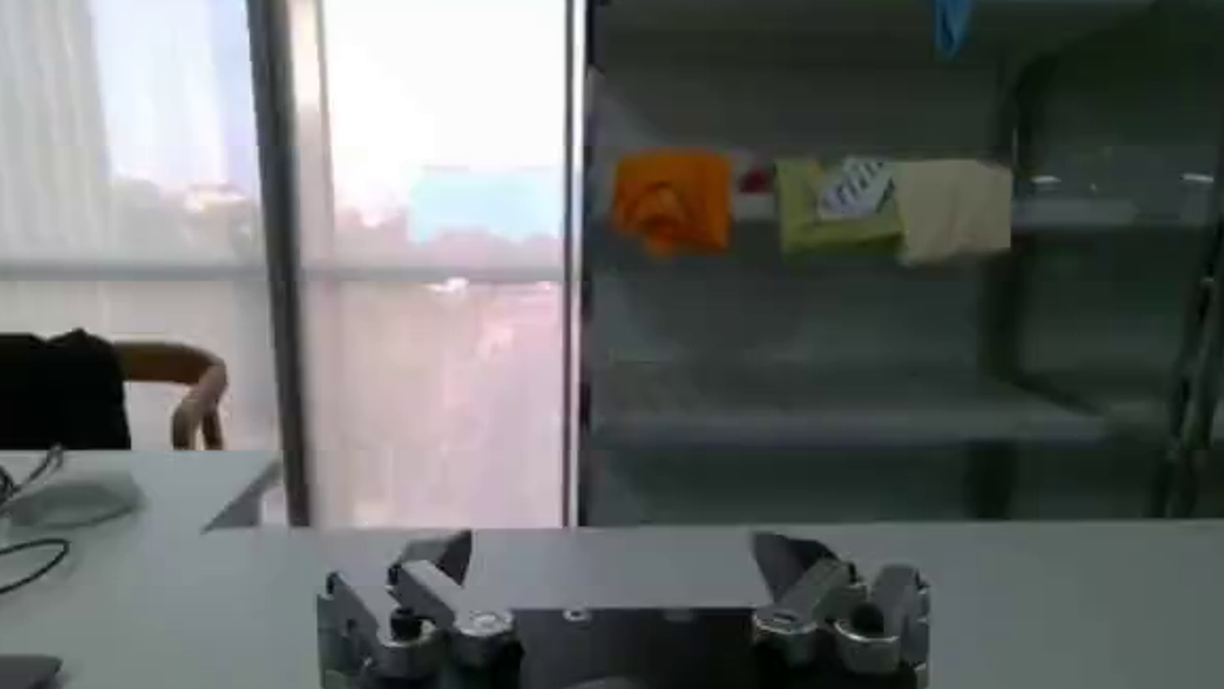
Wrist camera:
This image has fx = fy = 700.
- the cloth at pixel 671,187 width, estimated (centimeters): 17.9
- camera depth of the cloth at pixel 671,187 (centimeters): 106.1
